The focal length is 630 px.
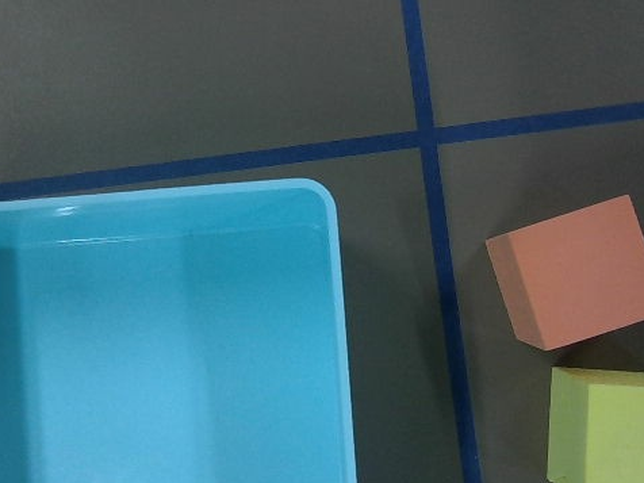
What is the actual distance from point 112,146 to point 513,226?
0.242 meters

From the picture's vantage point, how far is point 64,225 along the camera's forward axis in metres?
0.327

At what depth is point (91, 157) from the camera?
38.1cm

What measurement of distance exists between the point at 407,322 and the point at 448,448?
77mm

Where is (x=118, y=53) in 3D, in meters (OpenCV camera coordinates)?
(-0.122, -0.113, 0.383)

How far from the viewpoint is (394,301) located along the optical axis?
36.7 cm

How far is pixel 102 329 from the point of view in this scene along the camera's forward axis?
374 millimetres

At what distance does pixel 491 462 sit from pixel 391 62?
0.241 meters

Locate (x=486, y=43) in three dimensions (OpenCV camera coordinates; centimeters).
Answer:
(9.7, -11.7, 37.0)

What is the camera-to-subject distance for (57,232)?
13.52 inches

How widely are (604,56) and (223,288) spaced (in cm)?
26.3

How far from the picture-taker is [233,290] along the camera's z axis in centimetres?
37.1

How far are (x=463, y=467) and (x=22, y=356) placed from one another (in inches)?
10.51

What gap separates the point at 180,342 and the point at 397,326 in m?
0.127

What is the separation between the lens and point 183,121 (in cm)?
37.9

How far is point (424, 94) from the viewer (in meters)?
0.371

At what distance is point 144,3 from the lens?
38.4 centimetres

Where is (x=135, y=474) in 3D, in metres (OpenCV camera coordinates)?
(-0.109, 0.136, 0.369)
